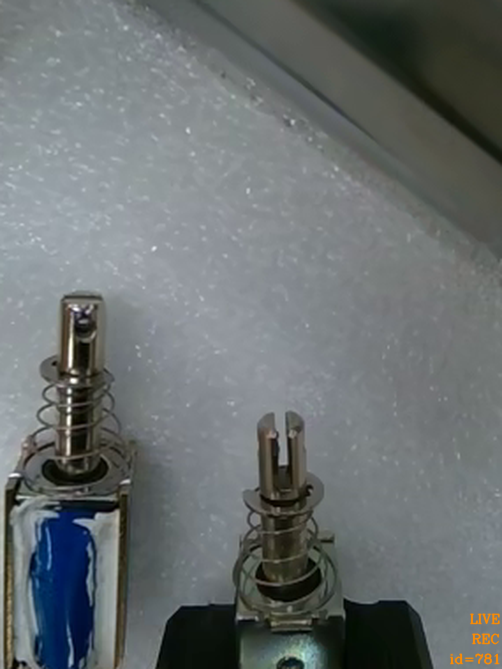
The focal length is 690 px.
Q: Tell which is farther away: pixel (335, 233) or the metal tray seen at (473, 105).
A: Pixel (335, 233) is the more distant one.
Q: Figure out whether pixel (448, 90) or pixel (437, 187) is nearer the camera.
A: Closer: pixel (448, 90)
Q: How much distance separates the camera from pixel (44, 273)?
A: Around 0.096 m.
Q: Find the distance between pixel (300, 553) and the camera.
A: The camera is 0.091 m from pixel (300, 553).
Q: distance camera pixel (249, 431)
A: About 0.103 m.
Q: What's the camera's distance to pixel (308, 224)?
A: Depth: 0.093 m.
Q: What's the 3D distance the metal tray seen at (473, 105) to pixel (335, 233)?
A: They're about 0.035 m apart.
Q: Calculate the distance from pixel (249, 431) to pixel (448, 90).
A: They're about 0.059 m apart.
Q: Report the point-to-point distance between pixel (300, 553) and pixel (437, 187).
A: The distance is about 0.051 m.
